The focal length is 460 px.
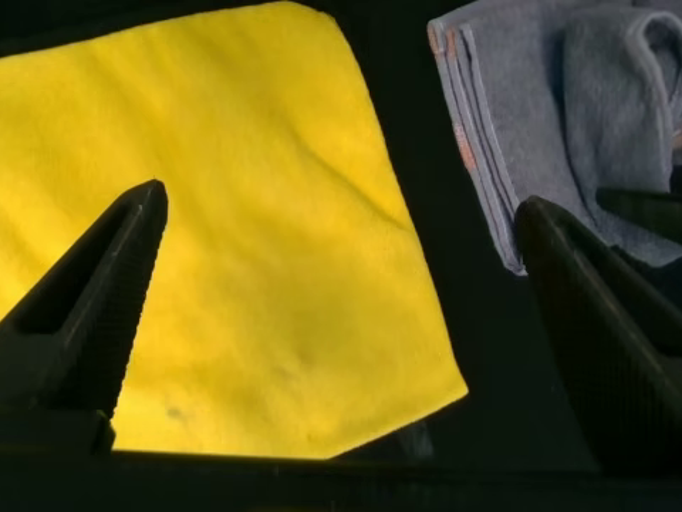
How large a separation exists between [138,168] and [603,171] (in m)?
0.286

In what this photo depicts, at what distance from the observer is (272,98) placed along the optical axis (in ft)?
0.876

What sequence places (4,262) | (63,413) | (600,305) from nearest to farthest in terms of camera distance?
1. (63,413)
2. (600,305)
3. (4,262)

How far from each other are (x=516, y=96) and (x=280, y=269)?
18.9 centimetres

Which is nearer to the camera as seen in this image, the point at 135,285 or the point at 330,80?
the point at 135,285

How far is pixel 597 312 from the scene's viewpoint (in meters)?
0.093

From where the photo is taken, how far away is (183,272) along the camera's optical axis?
25.5 centimetres

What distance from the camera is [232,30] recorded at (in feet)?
0.851

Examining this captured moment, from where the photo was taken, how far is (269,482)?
1.95 inches

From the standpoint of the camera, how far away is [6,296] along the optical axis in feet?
0.742

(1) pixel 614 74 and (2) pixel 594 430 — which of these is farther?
(1) pixel 614 74

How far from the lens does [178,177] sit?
254 mm

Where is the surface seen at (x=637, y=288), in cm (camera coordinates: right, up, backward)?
(5.8, -0.6, -9.6)

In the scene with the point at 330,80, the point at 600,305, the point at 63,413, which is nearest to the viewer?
the point at 63,413

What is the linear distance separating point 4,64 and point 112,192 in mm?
88

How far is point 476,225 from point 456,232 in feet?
0.049

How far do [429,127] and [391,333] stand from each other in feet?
0.441

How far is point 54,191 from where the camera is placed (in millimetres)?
233

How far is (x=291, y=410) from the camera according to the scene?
0.273 metres

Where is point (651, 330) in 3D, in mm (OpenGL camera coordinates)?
(57, -14, -91)

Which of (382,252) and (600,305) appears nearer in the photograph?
(600,305)

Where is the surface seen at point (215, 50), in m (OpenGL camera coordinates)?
(-0.073, 0.118, -0.257)

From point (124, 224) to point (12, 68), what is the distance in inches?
8.11
